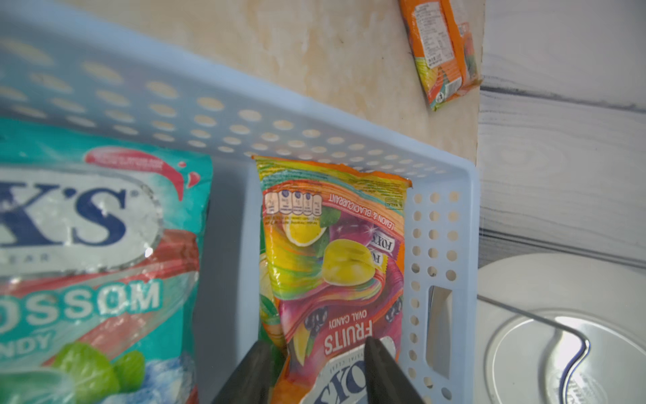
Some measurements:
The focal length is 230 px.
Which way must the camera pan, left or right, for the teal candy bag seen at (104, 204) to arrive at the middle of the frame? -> Left
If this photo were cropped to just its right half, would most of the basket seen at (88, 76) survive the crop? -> No
